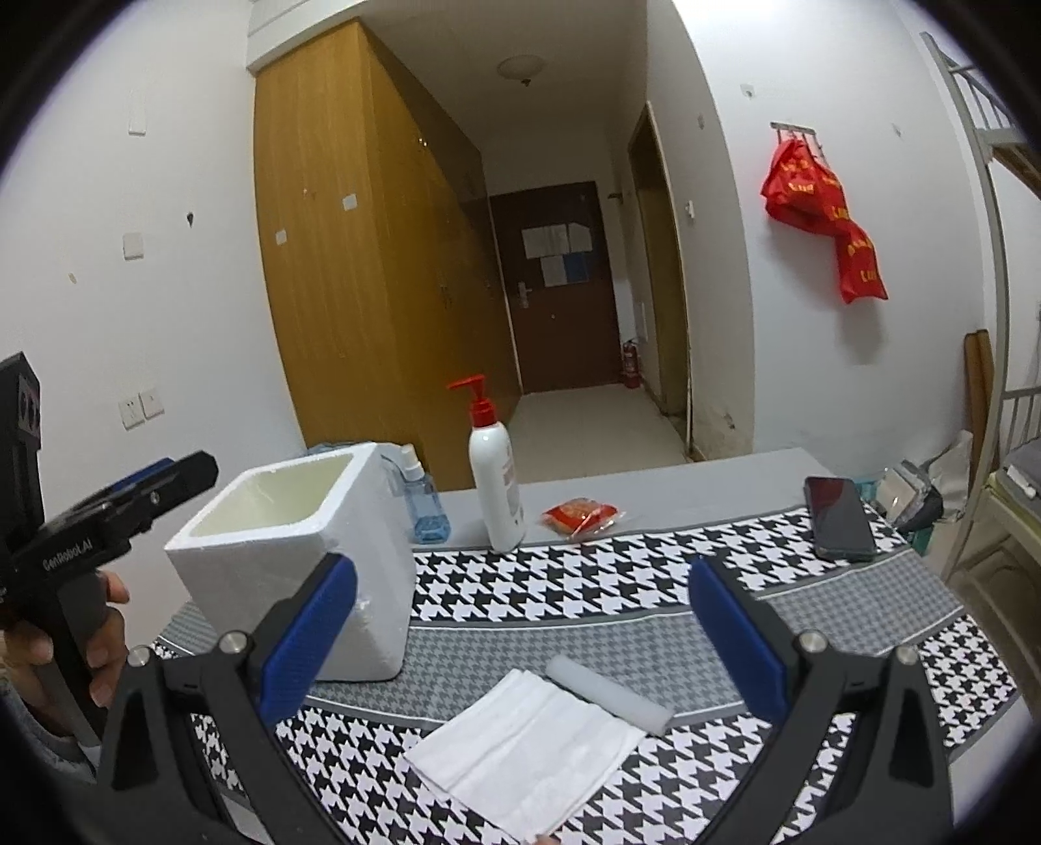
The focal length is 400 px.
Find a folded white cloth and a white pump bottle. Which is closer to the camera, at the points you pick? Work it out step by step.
Folded white cloth: at (527, 748), depth ≈ 21.6 cm
White pump bottle: at (495, 485), depth ≈ 41.9 cm
Compare the depths: 21.6 < 41.9
Closer to the camera: folded white cloth
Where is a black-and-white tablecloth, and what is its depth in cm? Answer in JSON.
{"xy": [586, 585], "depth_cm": 37.4}
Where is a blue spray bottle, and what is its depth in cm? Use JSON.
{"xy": [423, 501], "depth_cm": 47.6}
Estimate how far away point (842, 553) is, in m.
0.298
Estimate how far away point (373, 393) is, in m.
1.506
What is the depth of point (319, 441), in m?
1.625
